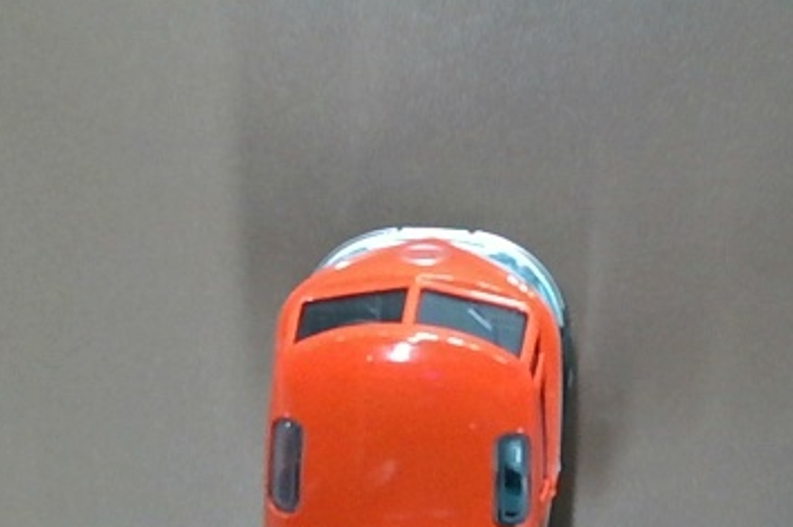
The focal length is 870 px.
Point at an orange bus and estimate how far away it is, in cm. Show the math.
Location: (421, 345)
Edges: (266, 504), (545, 522)
Span in pixels = √((545 − 266)² + (522 − 504)²) = 280 px
Actual span ≈ 4.4 cm
Depth = focal length × actual span ÷ span in pixels = 870 × 4.4 ÷ 280 = 13.7 cm
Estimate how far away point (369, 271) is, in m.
0.136
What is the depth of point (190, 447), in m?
0.180
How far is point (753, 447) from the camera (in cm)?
16.9
